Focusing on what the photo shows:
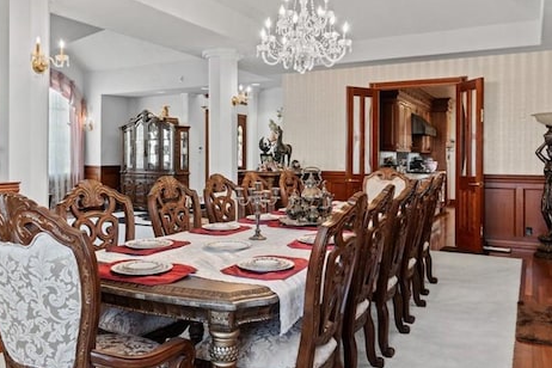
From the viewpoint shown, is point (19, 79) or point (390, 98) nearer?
point (19, 79)

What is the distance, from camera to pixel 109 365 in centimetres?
145

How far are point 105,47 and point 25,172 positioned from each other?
263 inches

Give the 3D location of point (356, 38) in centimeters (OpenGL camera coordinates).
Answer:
(109, 197, -677)

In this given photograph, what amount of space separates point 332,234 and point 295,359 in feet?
1.76

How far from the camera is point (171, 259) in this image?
2.27 meters

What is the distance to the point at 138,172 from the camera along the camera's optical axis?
1052 centimetres

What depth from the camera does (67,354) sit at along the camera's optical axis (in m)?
1.47

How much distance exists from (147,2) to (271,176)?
315cm

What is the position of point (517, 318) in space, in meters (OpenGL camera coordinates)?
(1.79, -1.00, -3.78)

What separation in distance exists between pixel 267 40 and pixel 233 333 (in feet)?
10.4

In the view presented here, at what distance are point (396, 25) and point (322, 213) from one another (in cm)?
394

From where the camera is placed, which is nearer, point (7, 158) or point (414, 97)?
point (7, 158)

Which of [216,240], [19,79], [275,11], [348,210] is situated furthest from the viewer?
[275,11]

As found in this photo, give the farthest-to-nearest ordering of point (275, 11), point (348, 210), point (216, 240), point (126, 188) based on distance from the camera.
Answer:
point (126, 188), point (275, 11), point (216, 240), point (348, 210)

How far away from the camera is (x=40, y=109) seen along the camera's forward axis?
12.6ft

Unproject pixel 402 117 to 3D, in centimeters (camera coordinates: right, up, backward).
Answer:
(230, 121, -916)

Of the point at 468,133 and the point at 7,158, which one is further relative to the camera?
the point at 468,133

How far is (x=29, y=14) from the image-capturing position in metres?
3.72

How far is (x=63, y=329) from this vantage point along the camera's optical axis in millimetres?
1451

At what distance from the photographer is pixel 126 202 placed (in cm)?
271

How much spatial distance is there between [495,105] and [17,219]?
21.0 feet

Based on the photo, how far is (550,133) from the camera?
6.01 metres
